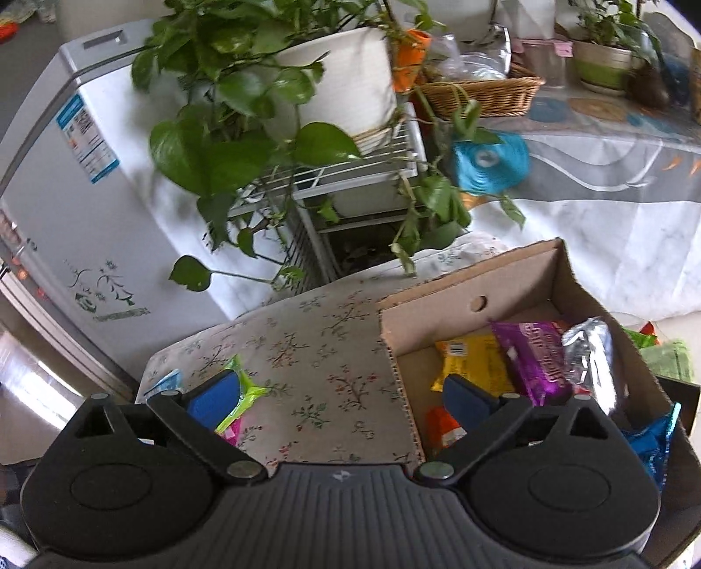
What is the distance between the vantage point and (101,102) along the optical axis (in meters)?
0.23

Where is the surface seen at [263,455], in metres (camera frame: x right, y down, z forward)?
(-0.075, 0.154, 0.286)

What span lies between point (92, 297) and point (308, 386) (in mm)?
454

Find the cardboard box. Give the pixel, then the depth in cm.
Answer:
(443, 287), 25.9 cm

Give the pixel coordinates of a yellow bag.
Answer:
(475,358)

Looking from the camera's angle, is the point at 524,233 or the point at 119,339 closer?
the point at 524,233

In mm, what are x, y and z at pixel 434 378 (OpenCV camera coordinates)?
(83, 71, 276)

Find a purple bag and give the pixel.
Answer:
[534, 355]

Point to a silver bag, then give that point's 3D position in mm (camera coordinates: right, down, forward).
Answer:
(589, 358), at (178, 43, 180)

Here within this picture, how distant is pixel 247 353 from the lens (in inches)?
15.87

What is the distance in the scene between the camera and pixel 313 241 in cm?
63.1

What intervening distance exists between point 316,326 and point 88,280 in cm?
40.8

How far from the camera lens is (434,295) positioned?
0.850ft

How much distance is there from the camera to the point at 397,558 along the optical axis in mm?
35

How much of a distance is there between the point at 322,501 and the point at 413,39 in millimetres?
443

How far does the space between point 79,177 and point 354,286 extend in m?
0.39

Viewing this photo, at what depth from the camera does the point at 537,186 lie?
348 mm

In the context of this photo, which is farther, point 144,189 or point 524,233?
point 524,233

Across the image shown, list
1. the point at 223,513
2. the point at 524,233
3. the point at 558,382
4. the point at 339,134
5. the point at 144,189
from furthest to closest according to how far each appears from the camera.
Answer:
the point at 524,233 > the point at 144,189 > the point at 339,134 > the point at 558,382 > the point at 223,513

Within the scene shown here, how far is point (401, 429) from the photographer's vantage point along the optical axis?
0.27 metres

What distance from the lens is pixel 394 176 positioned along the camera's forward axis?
0.29 m
